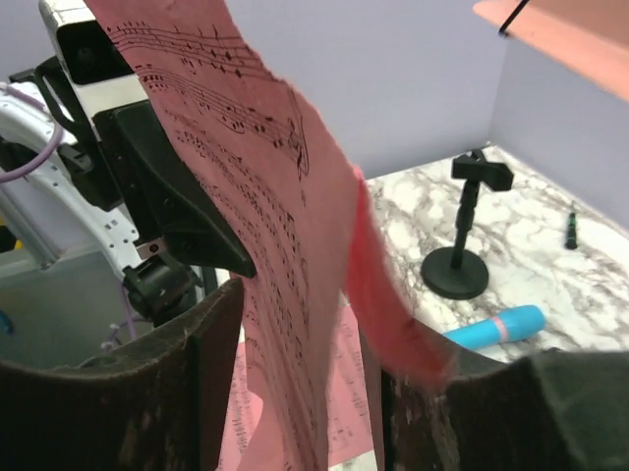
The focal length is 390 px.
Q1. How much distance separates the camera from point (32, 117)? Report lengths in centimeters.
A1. 40.9 centimeters

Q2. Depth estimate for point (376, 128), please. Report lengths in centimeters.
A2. 85.4 centimeters

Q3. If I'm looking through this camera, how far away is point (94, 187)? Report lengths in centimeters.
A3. 34.0 centimeters

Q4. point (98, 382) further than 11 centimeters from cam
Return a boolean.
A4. False

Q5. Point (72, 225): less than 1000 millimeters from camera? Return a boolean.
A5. True

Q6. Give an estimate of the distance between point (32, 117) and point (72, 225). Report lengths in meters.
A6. 0.433 meters

